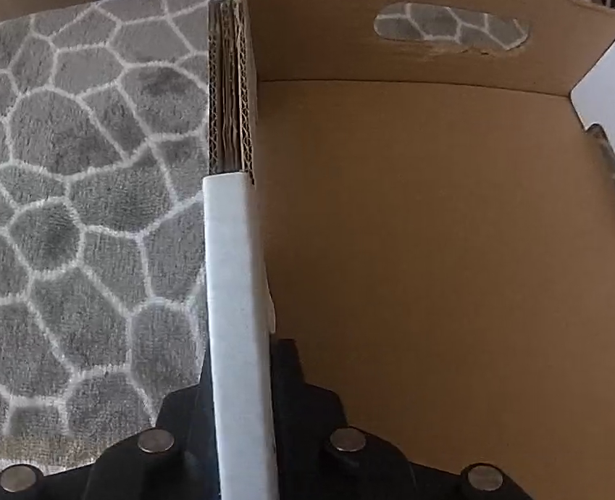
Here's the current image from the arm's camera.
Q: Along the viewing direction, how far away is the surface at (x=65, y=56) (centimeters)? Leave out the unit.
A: 16.0
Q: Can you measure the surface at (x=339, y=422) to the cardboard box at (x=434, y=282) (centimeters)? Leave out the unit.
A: 7.8
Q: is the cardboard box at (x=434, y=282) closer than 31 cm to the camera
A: Yes.
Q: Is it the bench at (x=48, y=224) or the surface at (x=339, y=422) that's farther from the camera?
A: bench at (x=48, y=224)
